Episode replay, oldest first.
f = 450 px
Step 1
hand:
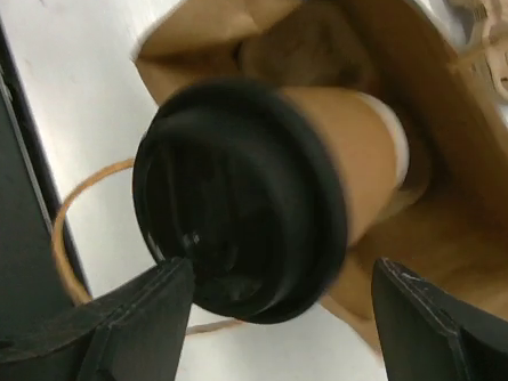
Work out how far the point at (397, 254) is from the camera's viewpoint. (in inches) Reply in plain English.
The distance from the camera to the point at (397, 254) comes out to 11.0 inches.

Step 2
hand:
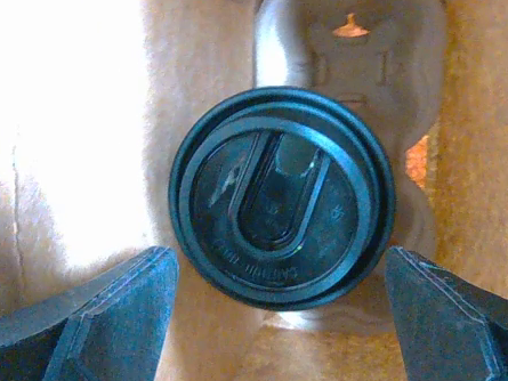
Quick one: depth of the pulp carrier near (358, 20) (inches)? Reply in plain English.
The pulp carrier near (358, 20) sits 7.6 inches from the camera.

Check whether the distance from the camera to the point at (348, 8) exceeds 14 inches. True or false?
false

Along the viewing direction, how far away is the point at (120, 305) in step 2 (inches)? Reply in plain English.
The point at (120, 305) in step 2 sits 4.2 inches from the camera.

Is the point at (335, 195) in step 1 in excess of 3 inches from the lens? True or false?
true

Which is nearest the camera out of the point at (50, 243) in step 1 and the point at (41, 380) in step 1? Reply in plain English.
In the comparison between the point at (50, 243) in step 1 and the point at (41, 380) in step 1, the closer to the camera is the point at (41, 380) in step 1.

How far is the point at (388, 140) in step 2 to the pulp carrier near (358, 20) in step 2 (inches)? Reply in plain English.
Straight-line distance, the point at (388, 140) in step 2 to the pulp carrier near (358, 20) in step 2: 2.1 inches.

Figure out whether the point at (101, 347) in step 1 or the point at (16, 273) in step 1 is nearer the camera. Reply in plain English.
Between the point at (16, 273) in step 1 and the point at (101, 347) in step 1, the one that comes first in depth is the point at (101, 347) in step 1.

